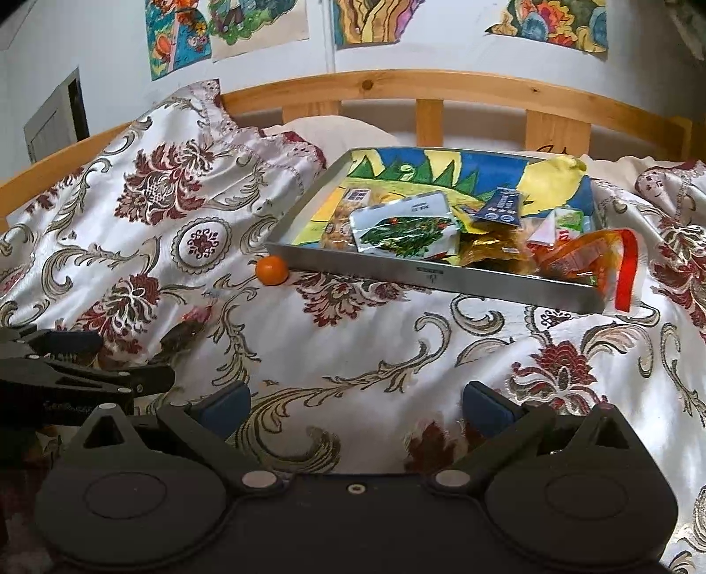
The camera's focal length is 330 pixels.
Does the gap between the lens and the spot at [510, 396] exceed 0.08 meters? Yes or no? Yes
what is distance of the spot at [215, 214] to the camera
Answer in a sentence. It's roughly 0.373 meters from the lens.
In this picture, how far from the camera is the spot at [614, 134]? Tell me briefly. Depth: 0.382 meters.
